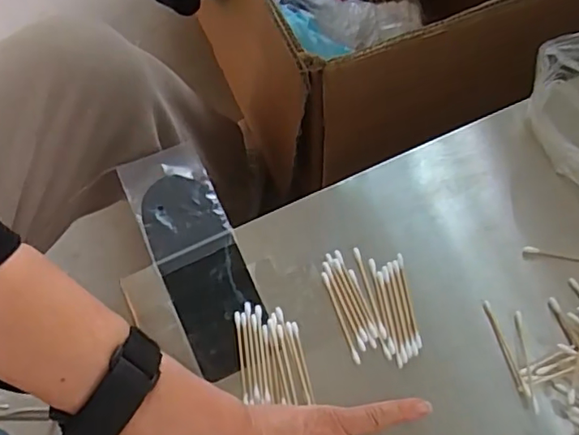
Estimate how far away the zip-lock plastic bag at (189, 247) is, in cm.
43.9
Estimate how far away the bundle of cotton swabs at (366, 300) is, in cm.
41.9
